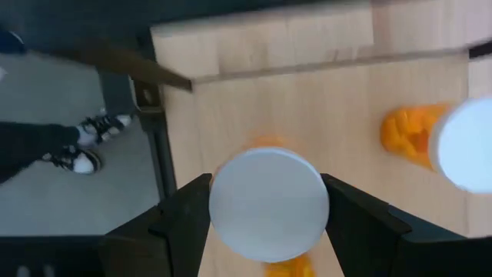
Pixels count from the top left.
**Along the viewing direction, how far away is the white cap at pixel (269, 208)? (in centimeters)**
~9.2 centimeters

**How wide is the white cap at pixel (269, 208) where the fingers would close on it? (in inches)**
~1.7 inches

